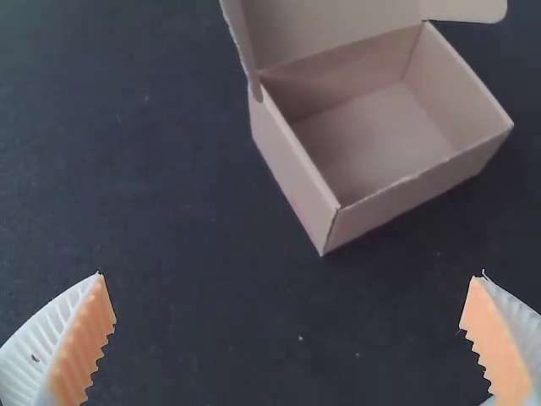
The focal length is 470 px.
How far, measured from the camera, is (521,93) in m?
0.466

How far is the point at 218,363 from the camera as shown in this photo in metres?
0.338

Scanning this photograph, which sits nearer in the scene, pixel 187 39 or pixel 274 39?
pixel 274 39

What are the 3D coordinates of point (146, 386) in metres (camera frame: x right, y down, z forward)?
(-0.113, 0.137, 0.325)

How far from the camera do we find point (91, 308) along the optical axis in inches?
4.34

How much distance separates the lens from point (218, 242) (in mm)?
377

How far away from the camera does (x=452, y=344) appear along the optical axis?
0.352 metres

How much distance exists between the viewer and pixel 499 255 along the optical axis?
15.17 inches

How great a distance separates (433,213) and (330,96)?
140 millimetres

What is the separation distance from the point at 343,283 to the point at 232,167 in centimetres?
13.9

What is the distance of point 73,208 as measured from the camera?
38.0cm

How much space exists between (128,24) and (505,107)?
439 mm

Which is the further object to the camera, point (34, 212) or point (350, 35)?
point (34, 212)

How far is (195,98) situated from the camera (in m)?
0.432

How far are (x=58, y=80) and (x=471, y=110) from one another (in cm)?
42.4

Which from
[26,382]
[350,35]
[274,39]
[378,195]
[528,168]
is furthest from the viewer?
[528,168]

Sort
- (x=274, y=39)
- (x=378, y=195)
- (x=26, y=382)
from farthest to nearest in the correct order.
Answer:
(x=274, y=39)
(x=378, y=195)
(x=26, y=382)

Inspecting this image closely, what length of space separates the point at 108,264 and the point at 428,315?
0.269 meters

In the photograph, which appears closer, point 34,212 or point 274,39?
point 274,39

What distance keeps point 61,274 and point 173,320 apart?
0.112 metres

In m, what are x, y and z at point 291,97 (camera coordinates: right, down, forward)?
(0.000, -0.096, 0.385)

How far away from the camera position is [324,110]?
42.8 cm

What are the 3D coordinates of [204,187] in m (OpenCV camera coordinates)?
(-0.074, -0.021, 0.396)
